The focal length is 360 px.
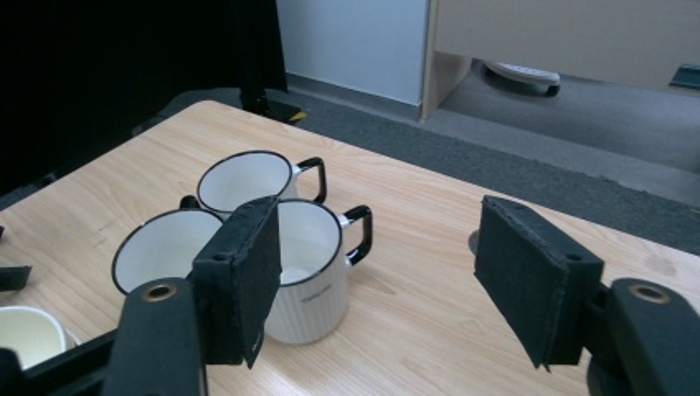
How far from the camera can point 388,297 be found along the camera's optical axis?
0.338 m

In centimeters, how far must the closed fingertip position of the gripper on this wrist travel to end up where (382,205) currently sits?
31.7

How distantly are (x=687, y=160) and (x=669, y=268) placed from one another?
4.537ft

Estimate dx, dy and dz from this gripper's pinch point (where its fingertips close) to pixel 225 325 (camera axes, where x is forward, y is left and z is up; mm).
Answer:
(-42, 33, -19)

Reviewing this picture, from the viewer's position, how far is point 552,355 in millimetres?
72

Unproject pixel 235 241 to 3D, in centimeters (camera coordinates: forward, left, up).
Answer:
(7.5, 2.4, -0.9)

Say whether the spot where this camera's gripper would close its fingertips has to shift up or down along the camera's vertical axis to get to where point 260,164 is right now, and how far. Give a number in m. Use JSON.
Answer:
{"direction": "up", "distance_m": 0.040}

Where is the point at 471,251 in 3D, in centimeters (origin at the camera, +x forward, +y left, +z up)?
(37.2, -12.7, -5.6)

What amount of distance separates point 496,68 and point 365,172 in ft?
5.344

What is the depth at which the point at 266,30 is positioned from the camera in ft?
4.790

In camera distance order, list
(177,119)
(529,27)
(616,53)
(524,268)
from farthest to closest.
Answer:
1. (529,27)
2. (616,53)
3. (177,119)
4. (524,268)

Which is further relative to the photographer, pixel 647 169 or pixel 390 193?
pixel 647 169

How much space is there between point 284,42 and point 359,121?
57.4 centimetres

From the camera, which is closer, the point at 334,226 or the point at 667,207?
the point at 334,226

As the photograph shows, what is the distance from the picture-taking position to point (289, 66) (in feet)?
6.149

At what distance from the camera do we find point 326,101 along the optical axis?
1.813 meters

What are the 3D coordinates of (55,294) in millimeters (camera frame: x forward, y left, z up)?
(362, 299, -99)

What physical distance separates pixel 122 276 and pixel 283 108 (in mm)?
1604

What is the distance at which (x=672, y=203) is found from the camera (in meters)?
1.185

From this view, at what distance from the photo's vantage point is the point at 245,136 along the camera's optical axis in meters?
0.556

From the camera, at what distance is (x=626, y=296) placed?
0.200ft

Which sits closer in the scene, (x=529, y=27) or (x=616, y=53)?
(x=616, y=53)

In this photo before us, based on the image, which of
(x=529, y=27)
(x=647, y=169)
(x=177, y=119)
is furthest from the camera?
(x=647, y=169)

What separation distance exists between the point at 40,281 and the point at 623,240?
611mm

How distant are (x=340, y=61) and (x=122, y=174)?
4.432 ft

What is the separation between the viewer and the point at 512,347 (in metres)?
0.297

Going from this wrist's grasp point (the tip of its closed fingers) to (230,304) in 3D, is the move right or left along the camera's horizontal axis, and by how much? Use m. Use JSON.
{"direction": "left", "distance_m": 0.032}
